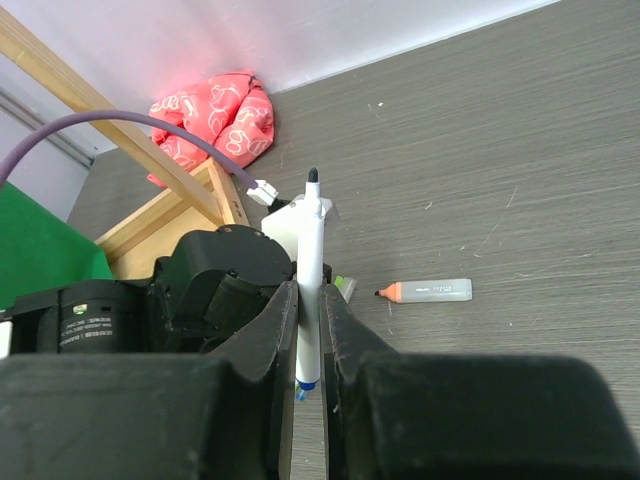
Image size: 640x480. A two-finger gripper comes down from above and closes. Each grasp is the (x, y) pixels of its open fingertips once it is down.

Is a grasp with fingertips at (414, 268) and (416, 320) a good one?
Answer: Yes

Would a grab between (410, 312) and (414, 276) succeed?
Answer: Yes

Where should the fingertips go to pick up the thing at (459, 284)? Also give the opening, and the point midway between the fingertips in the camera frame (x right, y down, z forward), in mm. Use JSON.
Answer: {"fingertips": [[421, 275], [421, 312]], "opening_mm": 44, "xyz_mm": [117, 54, 428]}

